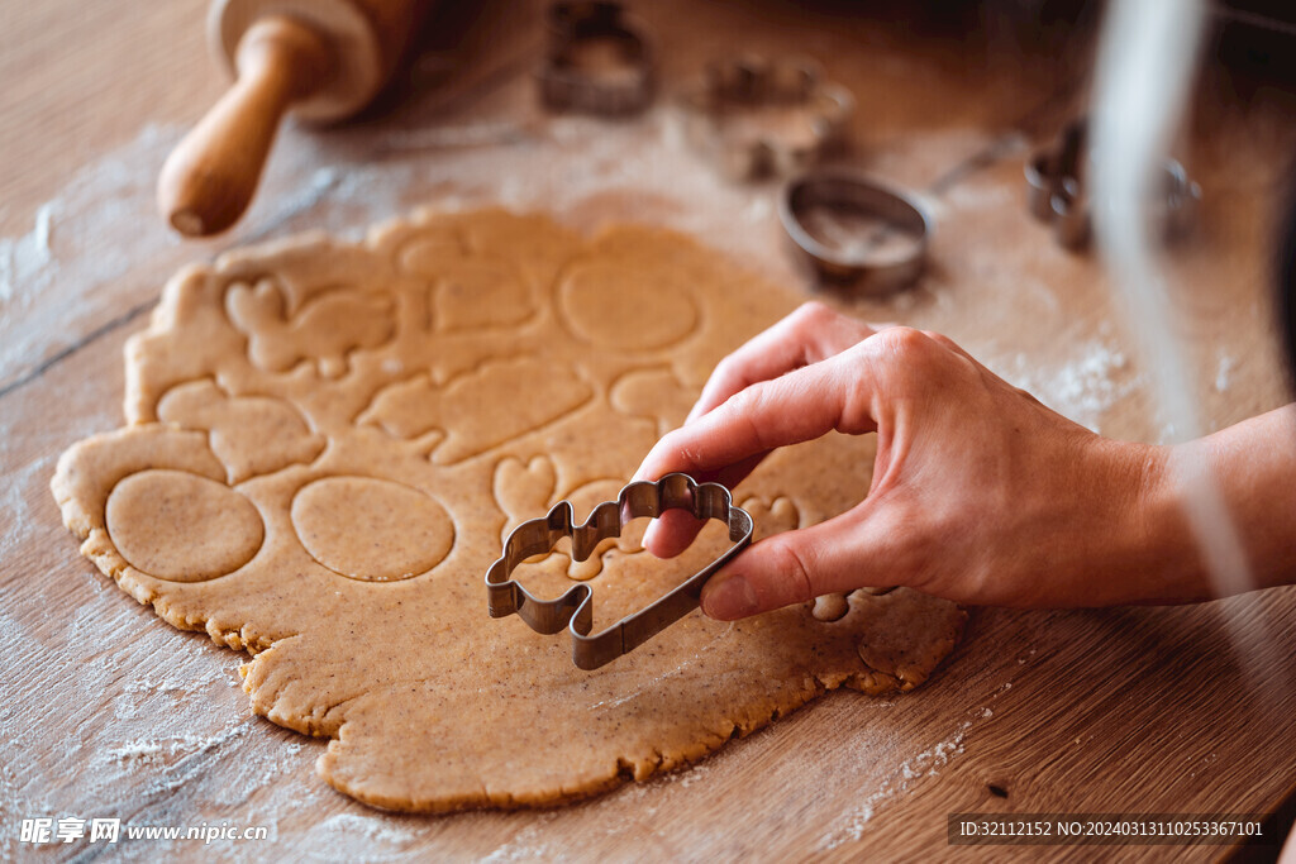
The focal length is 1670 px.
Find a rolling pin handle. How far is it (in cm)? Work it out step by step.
Position in the image: (243, 127)
Opposite edges: (177, 228), (305, 25)
Span in pixels = sqrt((305 - 177)^2 + (228 - 25)^2) = 240 px
Physical span: about 8.8 cm
Depth = focal length * physical span / span in pixels = 1670 * 8.8 / 240 = 61.2 cm
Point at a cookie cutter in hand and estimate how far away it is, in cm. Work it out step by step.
Position in the image: (585, 547)
Opposite edges: (491, 616), (741, 507)
Span in pixels = sqrt((741 - 491)^2 + (616 - 507)^2) = 273 px
Physical span: about 8.2 cm
Depth = focal length * physical span / span in pixels = 1670 * 8.2 / 273 = 50.2 cm
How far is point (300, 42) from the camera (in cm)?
66.0
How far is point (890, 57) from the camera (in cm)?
78.6
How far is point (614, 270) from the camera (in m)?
0.65
